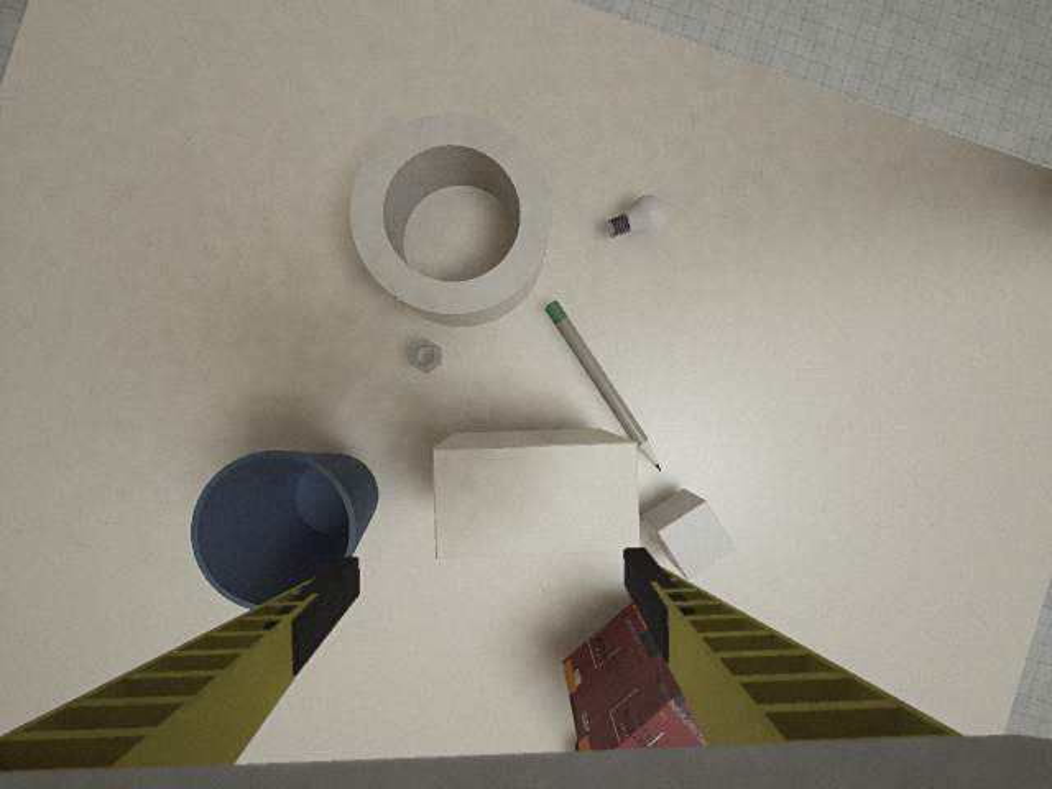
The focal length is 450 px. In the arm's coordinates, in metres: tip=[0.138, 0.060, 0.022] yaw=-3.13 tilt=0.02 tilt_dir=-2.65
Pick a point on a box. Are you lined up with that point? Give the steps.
Box: pixel (535, 493)
Going straight down, the gripper lands at: (498, 512)
Gap right in the picture ≈ 0.017 m
Gap up in the picture ≈ 0.009 m
Picture right, in the arm's axes = (cos(yaw), sin(yaw)) = (cos(-3.13), sin(-3.13)) = (-1.000, -0.012)
Picture up, in the arm's axes = (-sin(yaw), cos(yaw)) = (0.012, -1.000)
Move = gap right × picture right + gap up × picture up = 0.017 × (-1.000, -0.012) + 0.009 × (0.012, -1.000) = (-0.017, -0.009) m
Goal = tip + move = (0.138, 0.060) + (-0.017, -0.009) = (0.121, 0.051) m
Distance to move = √((-0.017)² + (-0.009)²) = 0.019 m
Lined up (within 0.02 m)? 0.019 < 0.02, so yes
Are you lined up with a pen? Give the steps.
Pen: pixel (600, 380)
Going straight down, the gripper lands at: (498, 512)
Gap right in the picture ≈ 0.066 m
Gap up in the picture ≈ 0.063 m
Picture right, in the arm's axes = (cos(yaw), sin(yaw)) = (cos(-3.13), sin(-3.13)) = (-1.000, -0.012)
Picture up, in the arm's axes = (-sin(yaw), cos(yaw)) = (0.012, -1.000)
Move = gap right × picture right + gap up × picture up = 0.066 × (-1.000, -0.012) + 0.063 × (0.012, -1.000) = (-0.065, -0.064) m
Goal = tip + move = (0.138, 0.060) + (-0.065, -0.064) = (0.073, -0.004) m
Distance to move = √((-0.065)² + (-0.064)²) = 0.091 m
Lined up (within 0.02 m)? 0.091 ≥ 0.02, so no
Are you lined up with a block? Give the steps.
Block: pixel (687, 533)
Going straight down, the gripper lands at: (498, 512)
Gap right in the picture ≈ 0.110 m
Gap up in the picture ≈ -0.029 m
Picture right, in the arm's axes = (cos(yaw), sin(yaw)) = (cos(-3.13), sin(-3.13)) = (-1.000, -0.012)
Picture up, in the arm's axes = (-sin(yaw), cos(yaw)) = (0.012, -1.000)
Move = gap right × picture right + gap up × picture up = 0.110 × (-1.000, -0.012) + (-0.029) × (0.012, -1.000) = (-0.110, 0.028) m
Goal = tip + move = (0.138, 0.060) + (-0.110, 0.028) = (0.028, 0.088) m
Distance to move = √((-0.110)² + 0.028²) = 0.114 m
Lined up (within 0.02 m)? 0.114 ≥ 0.02, so no
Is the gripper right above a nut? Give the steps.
Nut: pixel (418, 347)
Going straight down, the gripper lands at: (498, 512)
Gap right in the picture ≈ -0.051 m
Gap up in the picture ≈ 0.087 m
Picture right, in the arm's axes = (cos(yaw), sin(yaw)) = (cos(-3.13), sin(-3.13)) = (-1.000, -0.012)
Picture up, in the arm's axes = (-sin(yaw), cos(yaw)) = (0.012, -1.000)
Move = gap right × picture right + gap up × picture up = -0.051 × (-1.000, -0.012) + 0.087 × (0.012, -1.000) = (0.052, -0.086) m
Goal = tip + move = (0.138, 0.060) + (0.052, -0.086) = (0.190, -0.026) m
Distance to move = √(0.052² + (-0.086)²) = 0.100 m
Lined up (within 0.02 m)? 0.100 ≥ 0.02, so no
